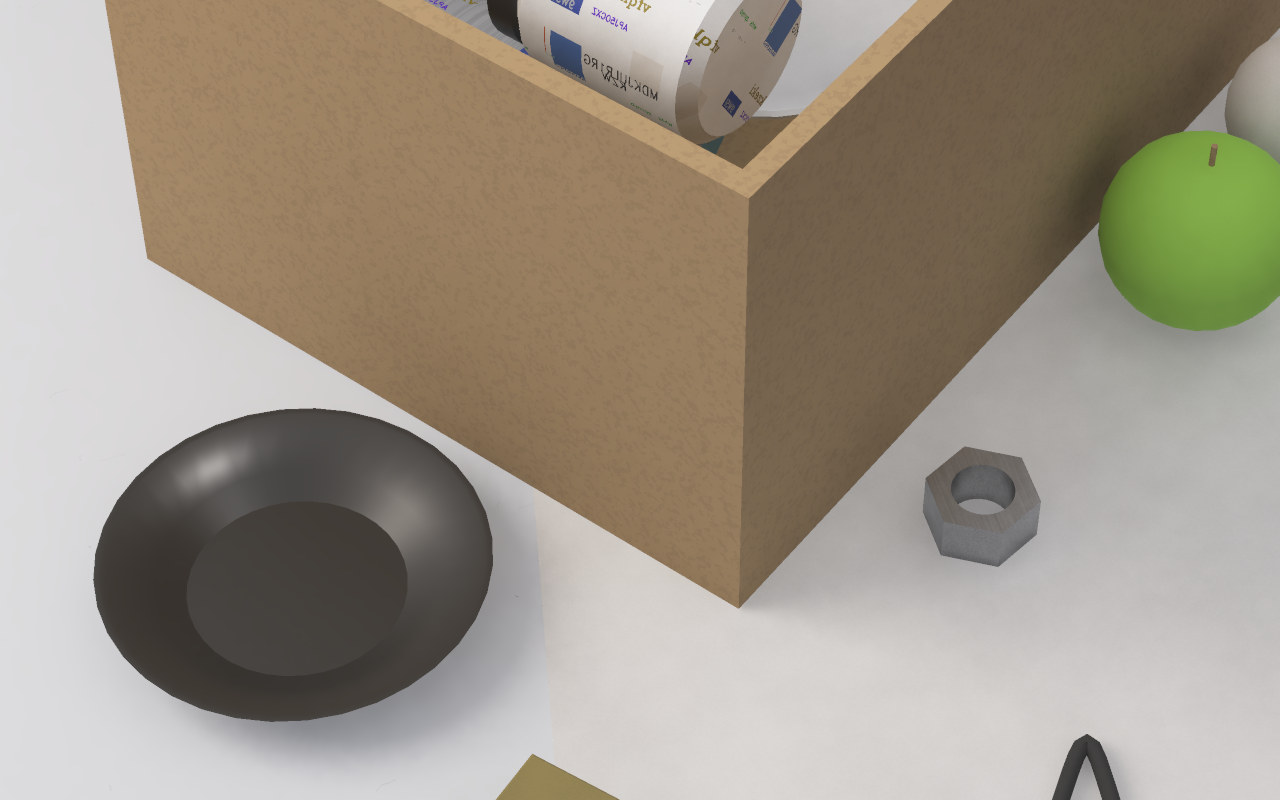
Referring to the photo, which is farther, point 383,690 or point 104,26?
point 104,26

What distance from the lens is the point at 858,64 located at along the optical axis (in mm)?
1179

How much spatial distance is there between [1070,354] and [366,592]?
0.300m

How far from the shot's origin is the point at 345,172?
1.286 m

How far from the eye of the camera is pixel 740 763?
4.128ft

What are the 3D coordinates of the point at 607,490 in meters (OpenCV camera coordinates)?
(-0.012, 0.034, 1.310)

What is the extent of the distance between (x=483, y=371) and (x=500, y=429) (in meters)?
0.030

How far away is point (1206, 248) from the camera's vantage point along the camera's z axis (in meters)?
1.341

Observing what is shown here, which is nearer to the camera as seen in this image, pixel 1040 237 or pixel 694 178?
pixel 694 178

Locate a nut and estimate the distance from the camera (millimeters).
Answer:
(987, 484), 1331 millimeters

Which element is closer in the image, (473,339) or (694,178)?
(694,178)

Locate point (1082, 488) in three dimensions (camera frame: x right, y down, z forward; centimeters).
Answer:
(17.1, 3.4, 134.2)

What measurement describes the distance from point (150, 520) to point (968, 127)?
0.341 meters

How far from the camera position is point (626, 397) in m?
1.261

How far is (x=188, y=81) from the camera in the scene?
131.6 centimetres

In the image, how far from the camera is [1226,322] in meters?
1.366

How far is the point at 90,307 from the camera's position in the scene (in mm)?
1408

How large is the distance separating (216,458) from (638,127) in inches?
10.36
